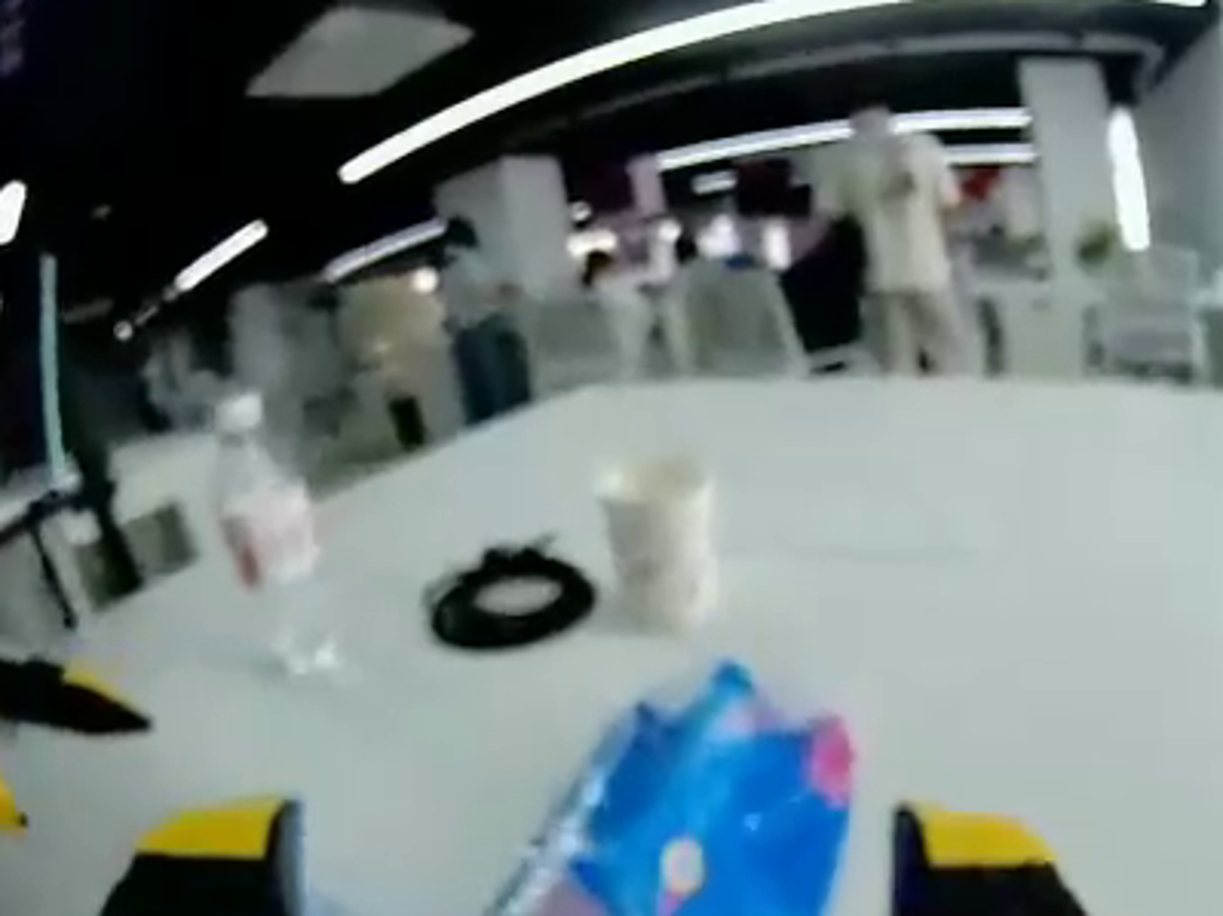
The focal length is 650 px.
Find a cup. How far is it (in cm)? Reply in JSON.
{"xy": [666, 556], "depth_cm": 34.3}
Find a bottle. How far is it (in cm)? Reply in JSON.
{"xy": [265, 503], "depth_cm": 34.6}
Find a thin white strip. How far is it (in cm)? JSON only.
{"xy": [639, 50], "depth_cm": 333.1}
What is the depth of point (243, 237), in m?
4.41
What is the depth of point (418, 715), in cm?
32.5
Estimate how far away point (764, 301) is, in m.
2.13
